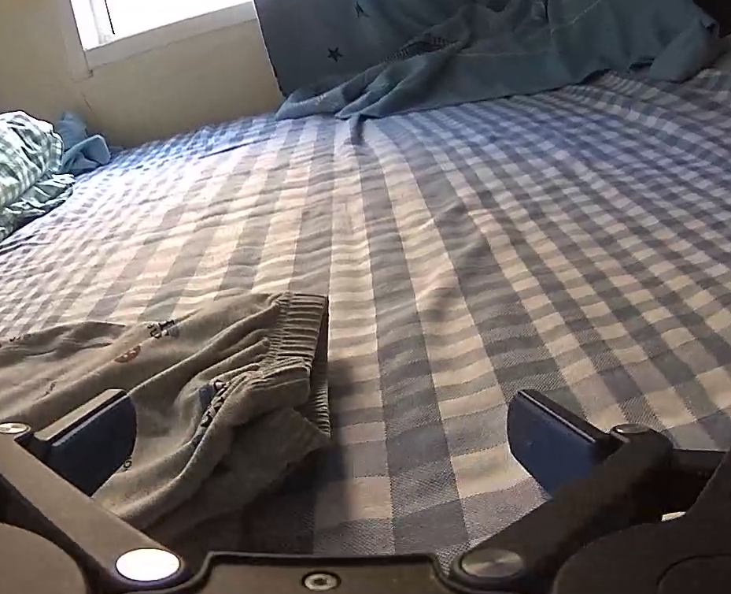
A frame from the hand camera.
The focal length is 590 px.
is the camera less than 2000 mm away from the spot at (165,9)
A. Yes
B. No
A. Yes
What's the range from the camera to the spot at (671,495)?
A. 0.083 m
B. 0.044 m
A. 0.083 m
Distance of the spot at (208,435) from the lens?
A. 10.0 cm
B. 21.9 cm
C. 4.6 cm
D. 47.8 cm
B. 21.9 cm
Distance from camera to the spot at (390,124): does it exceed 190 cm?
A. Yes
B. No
B. No
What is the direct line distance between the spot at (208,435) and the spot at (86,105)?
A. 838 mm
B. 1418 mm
B. 1418 mm
